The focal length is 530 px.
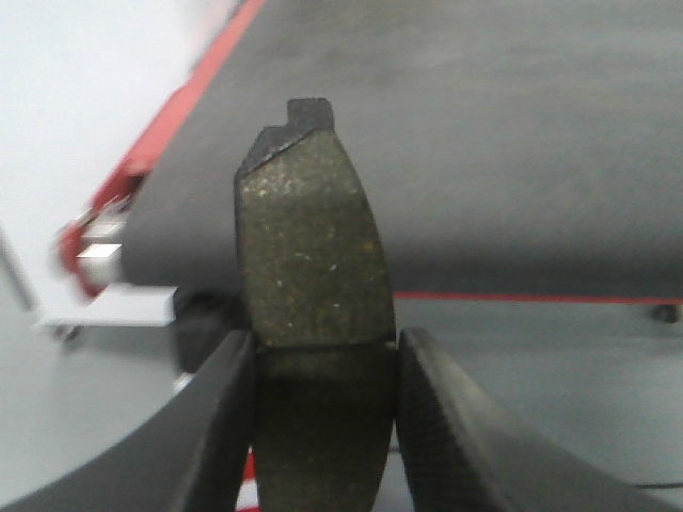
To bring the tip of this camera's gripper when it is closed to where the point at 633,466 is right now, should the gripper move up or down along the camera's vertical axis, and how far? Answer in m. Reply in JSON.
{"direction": "down", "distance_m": 0.460}

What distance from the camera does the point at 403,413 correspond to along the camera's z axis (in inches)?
4.51

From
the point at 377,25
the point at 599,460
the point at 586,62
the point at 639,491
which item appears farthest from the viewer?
the point at 599,460

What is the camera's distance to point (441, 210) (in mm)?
536

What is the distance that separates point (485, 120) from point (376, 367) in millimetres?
608

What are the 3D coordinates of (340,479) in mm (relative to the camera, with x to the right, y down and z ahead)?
(3, 66, 143)

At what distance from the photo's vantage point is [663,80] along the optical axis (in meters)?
0.726

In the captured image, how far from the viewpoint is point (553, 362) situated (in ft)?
4.480

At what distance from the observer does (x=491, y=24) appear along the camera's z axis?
0.942 m

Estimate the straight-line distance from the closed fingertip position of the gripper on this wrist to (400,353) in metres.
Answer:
0.022

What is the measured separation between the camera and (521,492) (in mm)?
66

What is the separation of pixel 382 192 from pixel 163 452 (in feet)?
1.644

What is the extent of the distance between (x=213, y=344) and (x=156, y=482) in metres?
0.643

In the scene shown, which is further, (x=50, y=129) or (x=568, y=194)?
(x=50, y=129)

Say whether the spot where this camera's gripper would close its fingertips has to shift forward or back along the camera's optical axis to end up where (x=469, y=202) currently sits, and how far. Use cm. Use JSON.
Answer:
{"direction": "forward", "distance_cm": 42.1}

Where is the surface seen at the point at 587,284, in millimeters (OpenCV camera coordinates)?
(246, 46, 506)

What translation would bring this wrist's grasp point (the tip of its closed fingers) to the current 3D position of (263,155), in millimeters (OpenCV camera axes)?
(-15, -49, 0)

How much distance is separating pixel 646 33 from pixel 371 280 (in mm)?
966

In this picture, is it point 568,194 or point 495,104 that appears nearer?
point 568,194

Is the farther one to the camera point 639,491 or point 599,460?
point 599,460

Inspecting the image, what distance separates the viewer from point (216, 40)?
38.05 inches

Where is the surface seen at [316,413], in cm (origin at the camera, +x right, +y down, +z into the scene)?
(-0.3, 3.9, 11.6)

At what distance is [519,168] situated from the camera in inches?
22.76

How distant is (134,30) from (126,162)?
0.408 m

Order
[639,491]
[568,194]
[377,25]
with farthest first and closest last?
[377,25] > [568,194] > [639,491]

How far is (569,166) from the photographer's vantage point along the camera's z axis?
0.575 metres

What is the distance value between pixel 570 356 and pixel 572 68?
2.835ft
